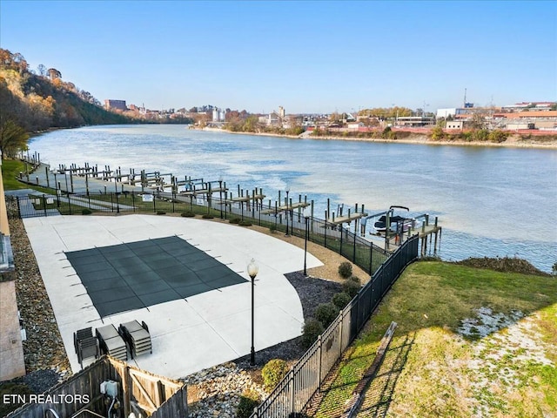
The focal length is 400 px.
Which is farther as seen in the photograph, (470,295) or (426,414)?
(470,295)

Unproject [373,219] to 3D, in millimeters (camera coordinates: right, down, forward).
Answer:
(8148, 930, 34500)

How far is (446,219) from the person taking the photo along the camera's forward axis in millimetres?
33875

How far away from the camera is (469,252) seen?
84.4 feet

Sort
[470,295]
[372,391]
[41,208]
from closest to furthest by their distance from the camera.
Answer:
1. [372,391]
2. [470,295]
3. [41,208]

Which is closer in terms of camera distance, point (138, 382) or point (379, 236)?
point (138, 382)

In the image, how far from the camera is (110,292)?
13359 mm

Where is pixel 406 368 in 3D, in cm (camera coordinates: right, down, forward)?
(270, 338, 853)

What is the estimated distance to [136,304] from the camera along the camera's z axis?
12.5 m

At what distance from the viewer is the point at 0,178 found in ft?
40.8

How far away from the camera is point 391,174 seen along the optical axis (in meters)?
59.4

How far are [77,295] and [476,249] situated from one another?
920 inches

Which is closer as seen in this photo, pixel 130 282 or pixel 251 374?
pixel 251 374

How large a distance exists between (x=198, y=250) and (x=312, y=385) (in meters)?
10.9

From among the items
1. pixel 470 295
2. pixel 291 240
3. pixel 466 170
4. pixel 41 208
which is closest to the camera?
pixel 470 295

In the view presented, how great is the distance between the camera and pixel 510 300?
11.4 meters

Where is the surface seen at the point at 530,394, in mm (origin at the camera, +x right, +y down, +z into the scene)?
(4683, 3437, 7500)

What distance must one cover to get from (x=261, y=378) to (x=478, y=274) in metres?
9.30

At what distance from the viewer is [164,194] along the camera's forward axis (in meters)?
39.6

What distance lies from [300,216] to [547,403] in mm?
21451

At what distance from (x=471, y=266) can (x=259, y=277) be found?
28.1ft

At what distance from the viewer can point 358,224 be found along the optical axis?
33.8 metres

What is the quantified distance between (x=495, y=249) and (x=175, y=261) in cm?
2059
